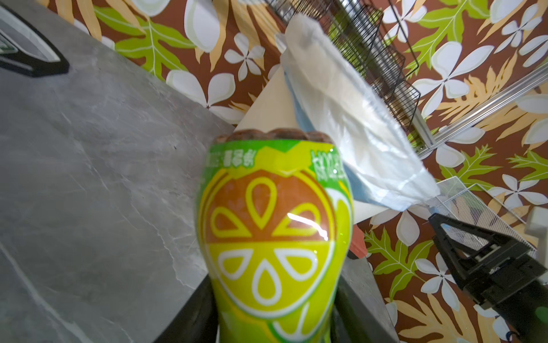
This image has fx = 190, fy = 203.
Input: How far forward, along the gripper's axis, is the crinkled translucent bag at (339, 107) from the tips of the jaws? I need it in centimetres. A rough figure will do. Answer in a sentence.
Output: The gripper's remaining advance to be level with the crinkled translucent bag at (339, 107) is 9 centimetres.
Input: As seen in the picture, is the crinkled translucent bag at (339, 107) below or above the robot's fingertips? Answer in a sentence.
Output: In the picture, the crinkled translucent bag at (339, 107) is above the robot's fingertips.
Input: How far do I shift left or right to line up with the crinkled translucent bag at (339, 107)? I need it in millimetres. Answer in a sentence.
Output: With respect to the gripper tips, the lateral displacement of the crinkled translucent bag at (339, 107) is 53 millimetres to the right.
